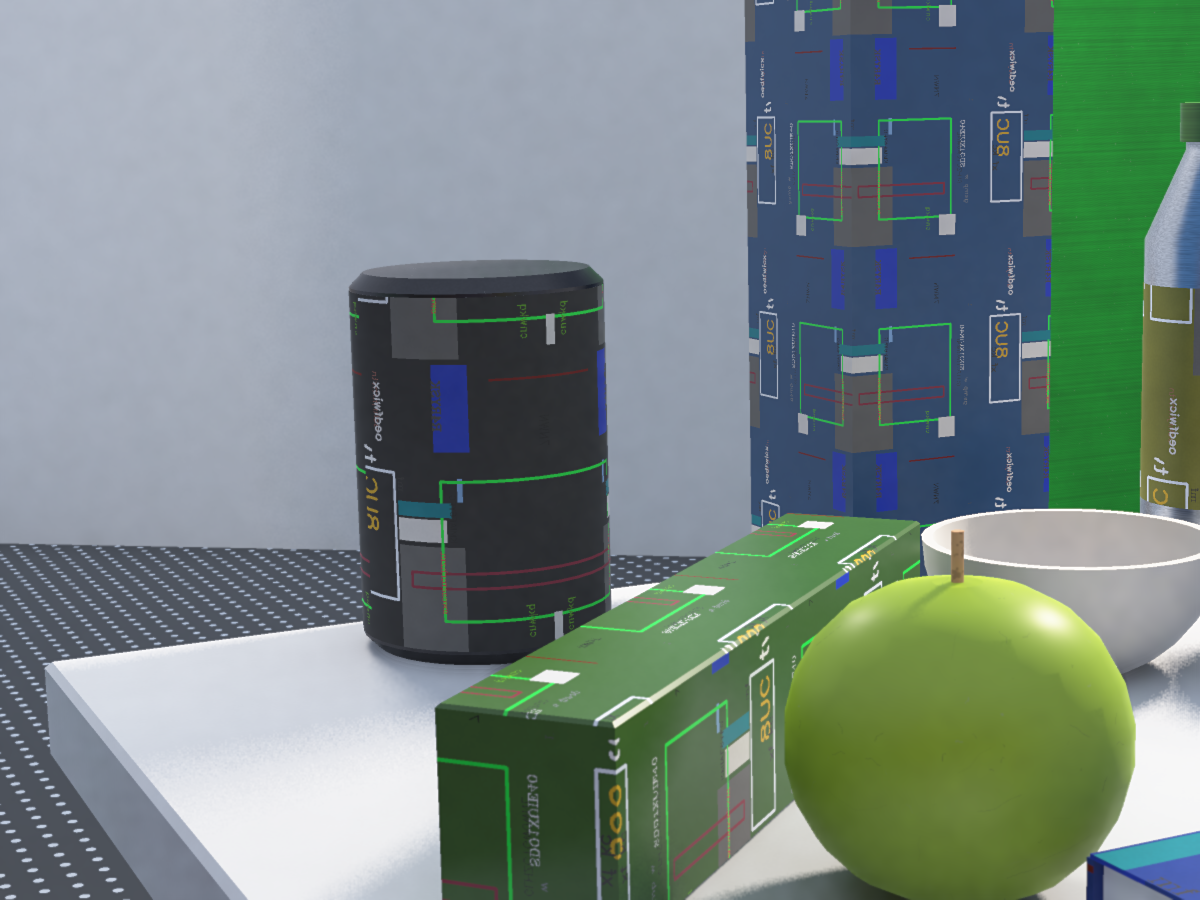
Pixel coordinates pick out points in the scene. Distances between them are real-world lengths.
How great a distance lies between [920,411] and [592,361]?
0.107 m

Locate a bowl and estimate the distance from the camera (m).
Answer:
(1099, 596), 0.546 m

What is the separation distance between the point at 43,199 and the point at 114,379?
1.223 feet

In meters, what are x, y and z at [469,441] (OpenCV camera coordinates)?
(-0.036, -0.002, 0.587)

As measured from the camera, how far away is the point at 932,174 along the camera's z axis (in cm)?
63.2

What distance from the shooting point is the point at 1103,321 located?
208.2cm

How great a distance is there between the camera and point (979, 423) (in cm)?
65.2

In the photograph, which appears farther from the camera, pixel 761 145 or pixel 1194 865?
pixel 761 145

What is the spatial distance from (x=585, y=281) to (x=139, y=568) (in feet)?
11.486

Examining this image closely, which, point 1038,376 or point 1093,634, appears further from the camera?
point 1038,376

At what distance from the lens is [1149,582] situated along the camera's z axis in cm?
54.7

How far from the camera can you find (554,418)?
0.594m

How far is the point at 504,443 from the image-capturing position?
588 millimetres

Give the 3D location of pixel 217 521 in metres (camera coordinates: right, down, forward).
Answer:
(-0.749, 0.140, 4.146)

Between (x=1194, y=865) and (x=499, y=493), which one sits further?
(x=499, y=493)

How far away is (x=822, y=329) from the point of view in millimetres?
643

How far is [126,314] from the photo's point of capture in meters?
4.112

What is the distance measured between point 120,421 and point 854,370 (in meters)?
3.665
